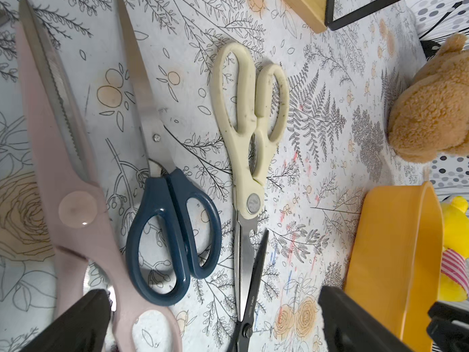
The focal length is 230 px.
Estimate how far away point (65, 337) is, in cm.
7.2
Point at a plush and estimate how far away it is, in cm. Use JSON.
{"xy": [443, 118], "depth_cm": 31.5}
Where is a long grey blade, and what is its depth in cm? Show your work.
Position in the image: (46, 57)
Opposite edges: (46, 92), (69, 83)
Size in pixels = √((69 - 46)² + (92 - 83)²) = 25 px
True size ≈ 1.1 cm
Distance from the camera = focal length × true size / size in pixels = 230 × 1.1 / 25 = 10.1 cm
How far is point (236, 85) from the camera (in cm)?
18.0
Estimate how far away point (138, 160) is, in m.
0.13
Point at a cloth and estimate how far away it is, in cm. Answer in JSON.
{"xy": [197, 6], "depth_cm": 15.6}
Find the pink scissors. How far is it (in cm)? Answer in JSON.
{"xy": [73, 202], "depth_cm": 10.6}
